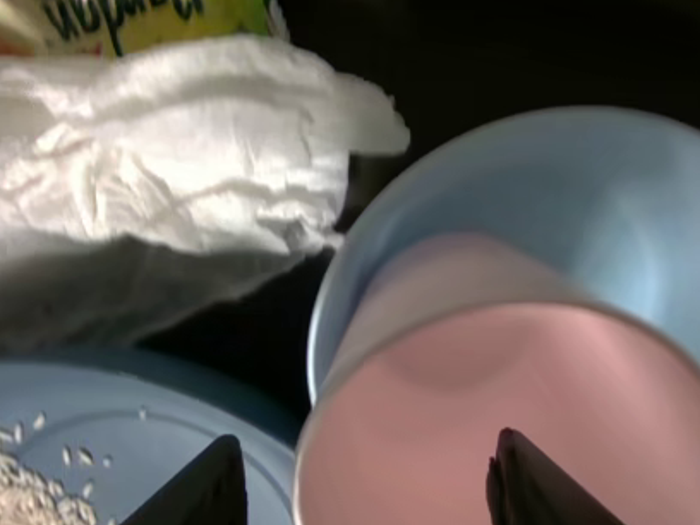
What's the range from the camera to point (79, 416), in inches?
Its depth is about 7.4 inches.
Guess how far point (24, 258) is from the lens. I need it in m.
Maybe 0.157 metres.
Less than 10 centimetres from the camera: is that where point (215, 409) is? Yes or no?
No.
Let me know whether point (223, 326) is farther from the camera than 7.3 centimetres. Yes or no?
Yes.
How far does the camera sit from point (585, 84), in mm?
It's roughly 160 millimetres from the lens.
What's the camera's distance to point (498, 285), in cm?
I'd estimate 9.5 centimetres.
